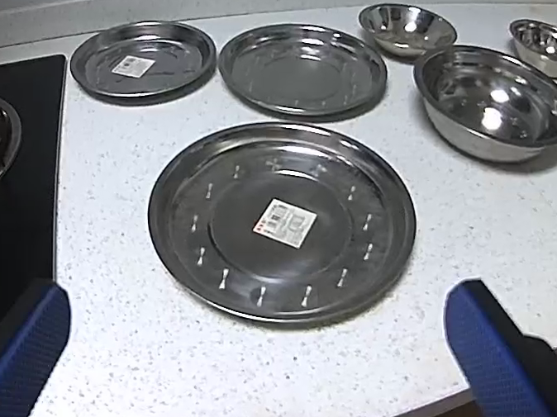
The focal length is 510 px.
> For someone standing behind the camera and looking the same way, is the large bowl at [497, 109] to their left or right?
Right.
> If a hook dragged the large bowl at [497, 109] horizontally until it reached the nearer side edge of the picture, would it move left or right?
Right.
